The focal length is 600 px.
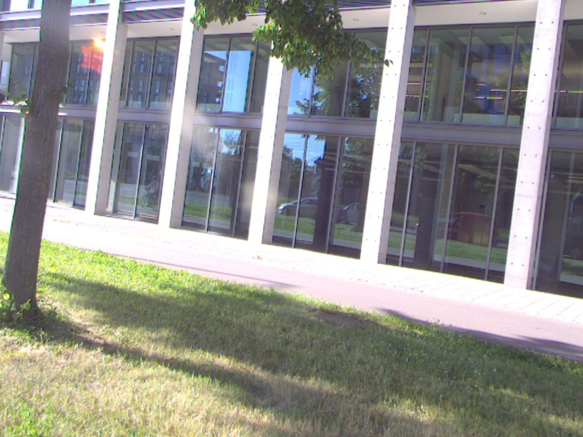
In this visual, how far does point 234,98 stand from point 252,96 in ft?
3.73

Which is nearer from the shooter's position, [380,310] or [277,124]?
[380,310]

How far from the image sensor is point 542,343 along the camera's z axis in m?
7.93

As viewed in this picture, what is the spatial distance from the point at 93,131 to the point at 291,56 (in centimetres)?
1671

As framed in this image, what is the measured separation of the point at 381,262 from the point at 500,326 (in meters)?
6.67

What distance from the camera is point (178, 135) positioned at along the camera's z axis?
19510 millimetres

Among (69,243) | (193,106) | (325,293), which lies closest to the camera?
(325,293)

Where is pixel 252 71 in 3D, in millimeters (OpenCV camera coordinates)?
(-1432, -5281, 22438)

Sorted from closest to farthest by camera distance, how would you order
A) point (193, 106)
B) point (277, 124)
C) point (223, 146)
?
1. point (277, 124)
2. point (193, 106)
3. point (223, 146)

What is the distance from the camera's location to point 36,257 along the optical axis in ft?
18.3

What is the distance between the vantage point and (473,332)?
27.2 ft

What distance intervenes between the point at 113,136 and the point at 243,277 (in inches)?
500

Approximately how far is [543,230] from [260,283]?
26.8 feet

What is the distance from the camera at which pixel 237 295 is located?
897 centimetres

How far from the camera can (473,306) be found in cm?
1047

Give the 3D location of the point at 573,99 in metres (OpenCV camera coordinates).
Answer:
(7.77, -3.15, 15.97)

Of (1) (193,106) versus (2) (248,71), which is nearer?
(1) (193,106)

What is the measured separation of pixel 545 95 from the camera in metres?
13.1

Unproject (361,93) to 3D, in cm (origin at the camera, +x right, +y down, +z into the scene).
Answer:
(357, -614, 3031)

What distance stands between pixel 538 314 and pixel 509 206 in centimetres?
564

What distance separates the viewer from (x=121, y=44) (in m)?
21.6

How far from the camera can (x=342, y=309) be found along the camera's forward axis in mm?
8712
